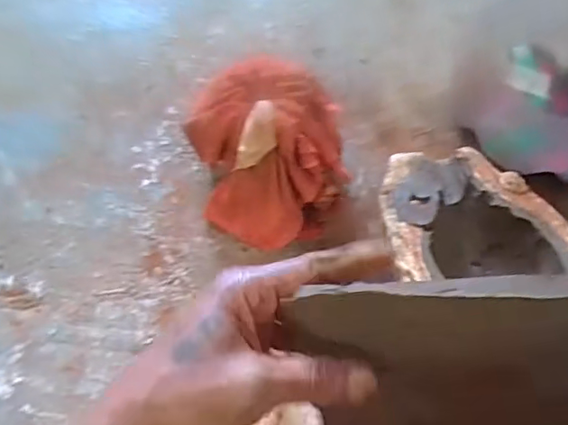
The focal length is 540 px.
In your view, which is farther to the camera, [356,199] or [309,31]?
[309,31]

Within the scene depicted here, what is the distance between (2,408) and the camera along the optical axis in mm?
494

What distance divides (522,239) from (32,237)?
0.509m

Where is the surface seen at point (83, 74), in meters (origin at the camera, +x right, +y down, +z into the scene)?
(-0.257, -0.177, 0.690)

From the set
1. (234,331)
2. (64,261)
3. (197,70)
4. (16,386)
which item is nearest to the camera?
(234,331)

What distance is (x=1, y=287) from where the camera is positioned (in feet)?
1.799

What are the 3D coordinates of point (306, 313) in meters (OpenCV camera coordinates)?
(0.012, 0.052, 0.274)

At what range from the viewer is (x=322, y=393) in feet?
0.838

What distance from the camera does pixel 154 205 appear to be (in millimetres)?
605

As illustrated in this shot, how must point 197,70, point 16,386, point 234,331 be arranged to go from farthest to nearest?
point 197,70 > point 16,386 > point 234,331

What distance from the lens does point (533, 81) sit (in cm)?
69.6

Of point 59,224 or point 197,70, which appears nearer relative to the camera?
point 59,224

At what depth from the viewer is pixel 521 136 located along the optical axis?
0.602 m

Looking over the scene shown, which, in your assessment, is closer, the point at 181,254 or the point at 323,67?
the point at 181,254

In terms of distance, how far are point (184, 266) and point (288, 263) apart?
1.033 ft

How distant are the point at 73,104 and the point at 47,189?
121 millimetres

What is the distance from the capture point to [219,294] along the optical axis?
0.883 feet

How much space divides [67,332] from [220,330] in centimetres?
33.7

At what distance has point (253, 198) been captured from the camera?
542mm

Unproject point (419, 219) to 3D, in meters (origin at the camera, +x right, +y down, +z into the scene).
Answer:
(0.133, 0.007, 0.529)

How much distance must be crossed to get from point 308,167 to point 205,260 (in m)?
0.154

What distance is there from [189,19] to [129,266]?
0.376m

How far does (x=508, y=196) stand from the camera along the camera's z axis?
1.806 ft
